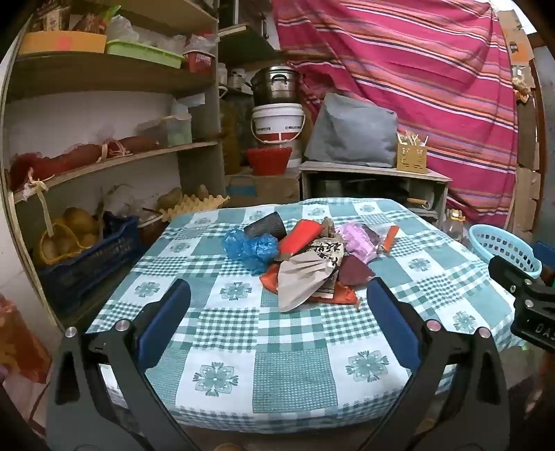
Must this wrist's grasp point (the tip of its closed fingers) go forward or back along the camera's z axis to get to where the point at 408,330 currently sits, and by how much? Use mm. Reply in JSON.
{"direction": "back", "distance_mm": 67}

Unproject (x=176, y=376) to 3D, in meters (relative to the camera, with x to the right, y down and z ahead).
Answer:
(-0.106, 0.165, 0.163)

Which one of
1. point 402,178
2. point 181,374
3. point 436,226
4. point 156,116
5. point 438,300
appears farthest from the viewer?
point 402,178

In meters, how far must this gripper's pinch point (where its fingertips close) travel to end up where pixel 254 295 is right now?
0.18

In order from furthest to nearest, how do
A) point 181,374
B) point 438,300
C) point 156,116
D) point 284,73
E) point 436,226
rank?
1. point 284,73
2. point 436,226
3. point 156,116
4. point 438,300
5. point 181,374

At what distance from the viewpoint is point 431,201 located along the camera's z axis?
34.22 inches

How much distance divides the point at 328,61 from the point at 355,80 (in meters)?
0.20

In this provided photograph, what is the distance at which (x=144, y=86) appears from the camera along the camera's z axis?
60.4cm

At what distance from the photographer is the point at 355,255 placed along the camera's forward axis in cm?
35.2

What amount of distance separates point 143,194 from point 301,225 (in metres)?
0.74

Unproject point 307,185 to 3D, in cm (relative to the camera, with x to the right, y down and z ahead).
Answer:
(14.5, -17.0, 101.6)

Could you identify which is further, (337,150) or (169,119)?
(337,150)

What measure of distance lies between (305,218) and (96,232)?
629 mm

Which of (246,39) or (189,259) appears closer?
(189,259)

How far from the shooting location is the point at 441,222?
84.8 centimetres

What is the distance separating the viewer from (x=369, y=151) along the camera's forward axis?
0.93m

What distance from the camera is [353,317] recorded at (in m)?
0.24

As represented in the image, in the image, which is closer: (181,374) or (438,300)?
(181,374)

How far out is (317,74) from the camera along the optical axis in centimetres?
108.5

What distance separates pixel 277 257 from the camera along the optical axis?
0.34m

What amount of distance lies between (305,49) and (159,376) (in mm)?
1588

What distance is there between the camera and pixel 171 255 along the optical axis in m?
0.41

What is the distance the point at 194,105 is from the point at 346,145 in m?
0.76

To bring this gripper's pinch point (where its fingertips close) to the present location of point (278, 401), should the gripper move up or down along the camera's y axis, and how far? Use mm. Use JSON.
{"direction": "down", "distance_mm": 131}

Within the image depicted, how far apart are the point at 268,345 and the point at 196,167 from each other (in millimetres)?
931

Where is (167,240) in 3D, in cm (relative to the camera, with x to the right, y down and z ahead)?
(-26.7, 4.9, 47.0)

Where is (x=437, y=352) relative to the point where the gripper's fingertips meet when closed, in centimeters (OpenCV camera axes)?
(5.5, 1.0, -8.4)
